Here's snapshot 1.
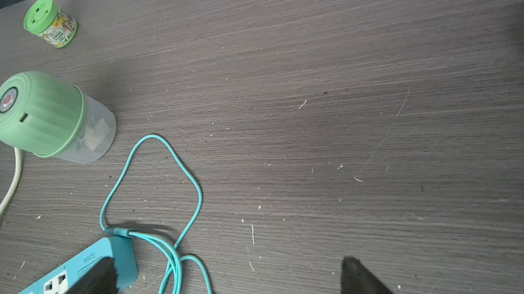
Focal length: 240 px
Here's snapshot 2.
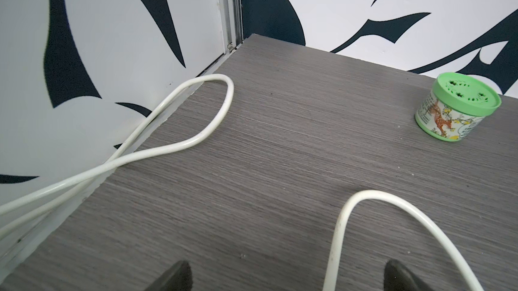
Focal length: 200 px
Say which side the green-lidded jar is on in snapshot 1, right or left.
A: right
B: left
B
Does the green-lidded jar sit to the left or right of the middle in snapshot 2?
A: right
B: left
A
